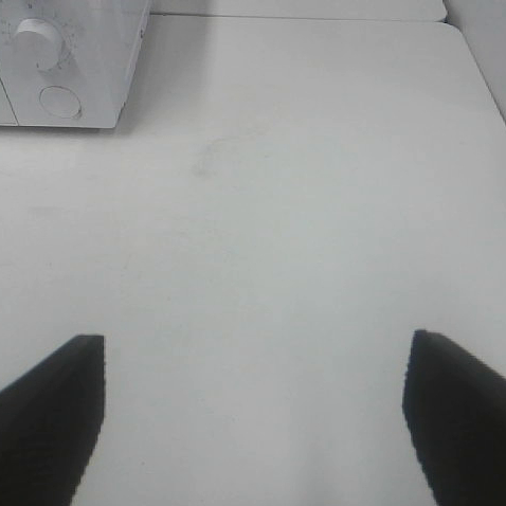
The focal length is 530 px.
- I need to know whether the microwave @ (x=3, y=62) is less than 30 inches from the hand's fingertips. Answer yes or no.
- yes
